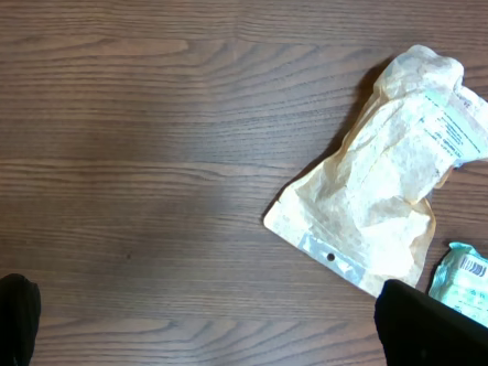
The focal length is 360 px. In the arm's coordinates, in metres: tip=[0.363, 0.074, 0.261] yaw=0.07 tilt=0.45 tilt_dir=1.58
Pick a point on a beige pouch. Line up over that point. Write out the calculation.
Beige pouch: at (350, 213)
Spot straight below the gripper: (195, 199)
Error right in the image ≈ 0.144 m
Error up in the image ≈ -0.007 m
Image right, in the arm's axes = (cos(yaw), sin(yaw)) = (cos(0.07), sin(0.07)) = (0.998, 0.070)
Image up, in the arm's axes = (-sin(yaw), cos(yaw)) = (-0.070, 0.998)
Move = error right × image right + error up × image up = 0.144 × (0.998, 0.070) + (-0.007) × (-0.070, 0.998) = (0.144, 0.003) m
New position = tip + move = (0.363, 0.074) + (0.144, 0.003) = (0.507, 0.077) m
Length of the move = √(0.144² + 0.003²) = 0.144 m
Lined up before the move (within 0.02 m)? 0.144 ≥ 0.02, so no
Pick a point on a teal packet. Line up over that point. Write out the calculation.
Teal packet: at (478, 287)
Spot straight below the gripper: (195, 199)
Error right in the image ≈ 0.279 m
Error up in the image ≈ -0.081 m
Image right, in the arm's axes = (cos(yaw), sin(yaw)) = (cos(0.07), sin(0.07)) = (0.998, 0.070)
Image up, in the arm's axes = (-sin(yaw), cos(yaw)) = (-0.070, 0.998)
Move = error right × image right + error up × image up = 0.279 × (0.998, 0.070) + (-0.081) × (-0.070, 0.998) = (0.284, -0.061) m
New position = tip + move = (0.363, 0.074) + (0.284, -0.061) = (0.647, 0.013) m
Length of the move = √(0.284² + (-0.061)²) = 0.290 m
Lined up before the move (within 0.02 m)? 0.290 ≥ 0.02, so no
